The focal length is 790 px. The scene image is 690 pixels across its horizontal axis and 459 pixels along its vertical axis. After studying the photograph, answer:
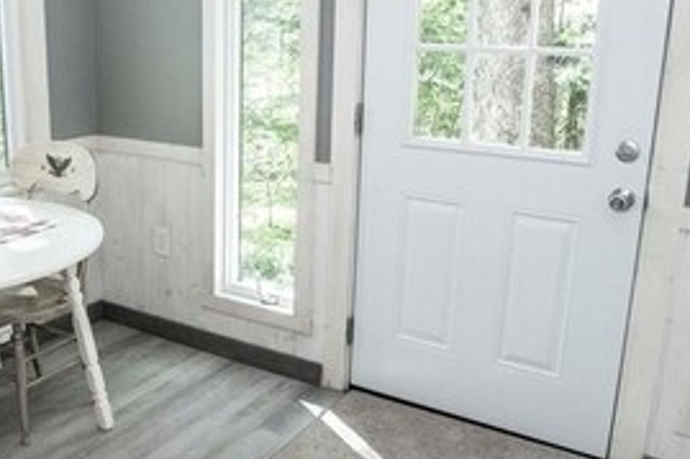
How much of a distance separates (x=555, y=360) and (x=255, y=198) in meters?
1.26

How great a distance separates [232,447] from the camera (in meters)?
2.65

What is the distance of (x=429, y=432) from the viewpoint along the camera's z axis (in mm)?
2837

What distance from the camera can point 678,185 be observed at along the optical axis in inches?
95.7

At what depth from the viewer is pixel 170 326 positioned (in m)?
3.43

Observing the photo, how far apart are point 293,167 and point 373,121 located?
42cm

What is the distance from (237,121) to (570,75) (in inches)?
49.5

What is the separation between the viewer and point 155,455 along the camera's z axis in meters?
2.55

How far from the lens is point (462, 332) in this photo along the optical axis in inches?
113

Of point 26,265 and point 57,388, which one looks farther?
point 57,388

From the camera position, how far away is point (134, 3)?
320cm

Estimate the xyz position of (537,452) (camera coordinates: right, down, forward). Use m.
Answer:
(0.60, 0.73, 2.76)

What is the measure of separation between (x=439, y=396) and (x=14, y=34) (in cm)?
218

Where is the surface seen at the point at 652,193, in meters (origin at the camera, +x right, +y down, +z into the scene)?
(0.85, -0.10, 2.47)

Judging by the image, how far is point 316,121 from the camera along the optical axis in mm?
2909

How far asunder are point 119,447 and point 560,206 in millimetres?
1623

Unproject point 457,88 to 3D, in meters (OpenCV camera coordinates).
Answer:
(0.35, -0.46, 2.68)

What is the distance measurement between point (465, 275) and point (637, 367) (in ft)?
1.87

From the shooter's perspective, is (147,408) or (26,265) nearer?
(26,265)

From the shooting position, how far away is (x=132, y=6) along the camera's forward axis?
3.21m
